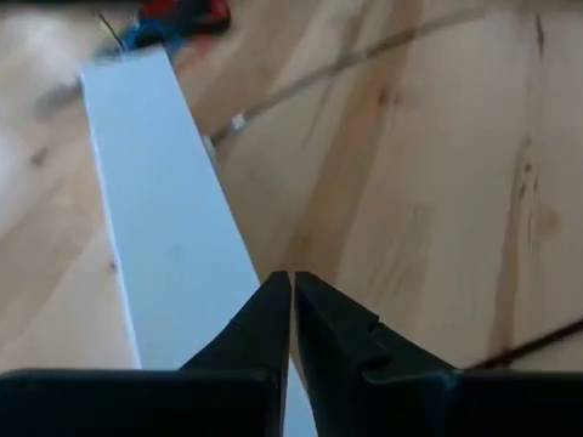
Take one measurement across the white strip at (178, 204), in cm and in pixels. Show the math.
Real size ≈ 4.8 cm
Edge pixels: (109, 224), (221, 192)
Size in pixels = √((221 - 109)² + (224 - 192)²) = 116 px
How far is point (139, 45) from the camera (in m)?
0.331
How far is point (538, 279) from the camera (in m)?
0.212
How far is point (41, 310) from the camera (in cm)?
20.5
